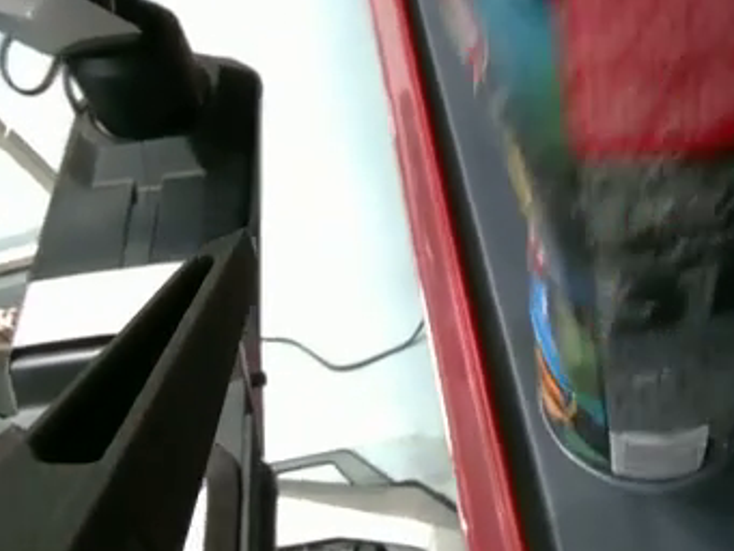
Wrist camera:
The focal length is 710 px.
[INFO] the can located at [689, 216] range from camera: 0.108 m.
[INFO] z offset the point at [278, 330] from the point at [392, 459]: 0.238 m.
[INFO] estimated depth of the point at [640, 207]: 0.108 m.
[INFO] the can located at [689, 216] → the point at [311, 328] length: 1.359 m.
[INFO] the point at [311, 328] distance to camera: 1.452 m.
